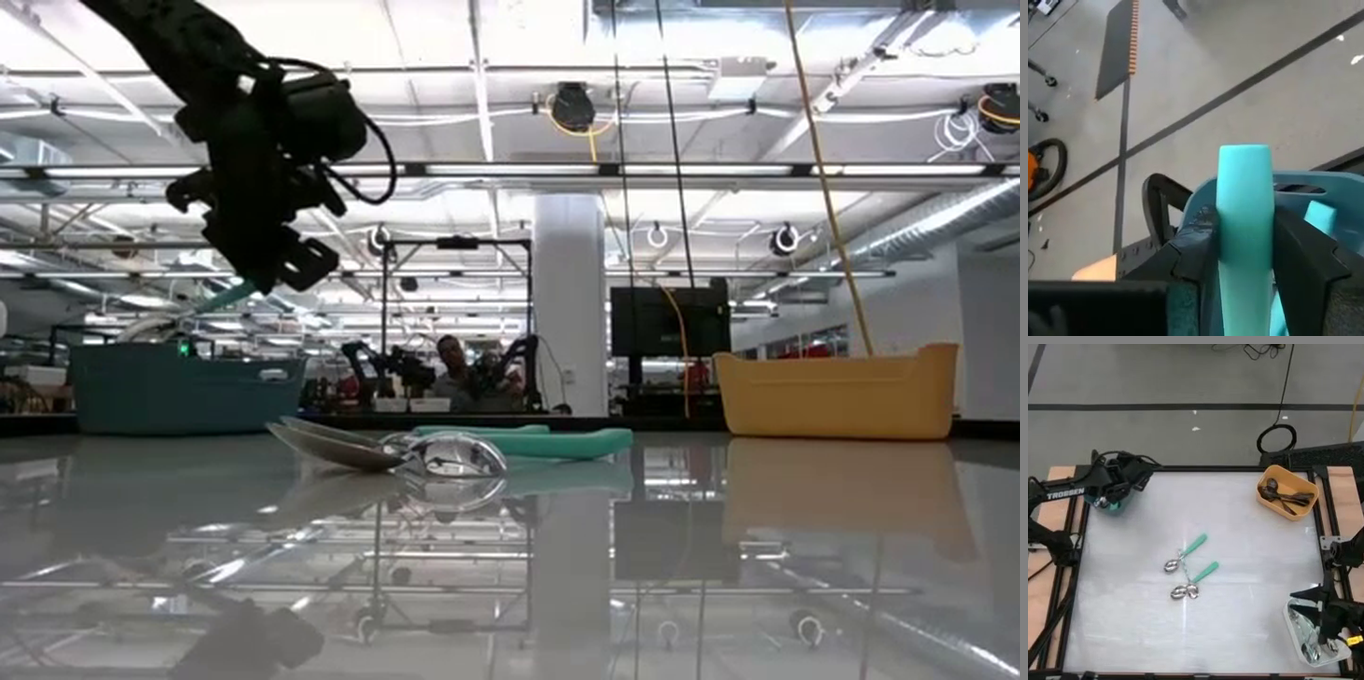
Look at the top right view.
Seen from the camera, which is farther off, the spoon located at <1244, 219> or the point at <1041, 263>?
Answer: point at <1041, 263>
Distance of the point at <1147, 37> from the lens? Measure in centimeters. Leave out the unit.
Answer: 249.2
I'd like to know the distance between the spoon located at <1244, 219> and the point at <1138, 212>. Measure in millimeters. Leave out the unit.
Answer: 1598
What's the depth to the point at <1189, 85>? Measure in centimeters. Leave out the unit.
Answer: 187.2
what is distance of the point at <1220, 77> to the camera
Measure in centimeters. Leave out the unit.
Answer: 172.3
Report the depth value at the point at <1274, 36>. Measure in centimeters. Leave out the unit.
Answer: 160.3
